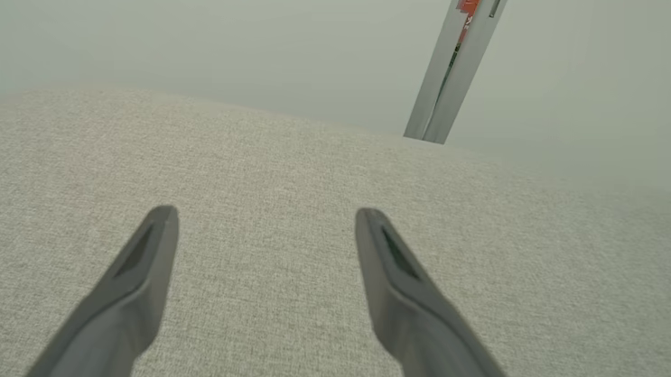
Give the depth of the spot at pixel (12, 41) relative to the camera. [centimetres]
Maybe 71 centimetres.
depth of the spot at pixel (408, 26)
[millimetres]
Approximately 726 millimetres.
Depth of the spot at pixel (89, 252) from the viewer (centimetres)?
Approximately 23 centimetres.
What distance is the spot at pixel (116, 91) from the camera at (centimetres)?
45 centimetres from the camera.
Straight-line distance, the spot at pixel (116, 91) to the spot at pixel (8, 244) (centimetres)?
Somewhere around 27 centimetres.
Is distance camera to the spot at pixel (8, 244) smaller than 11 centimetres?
No
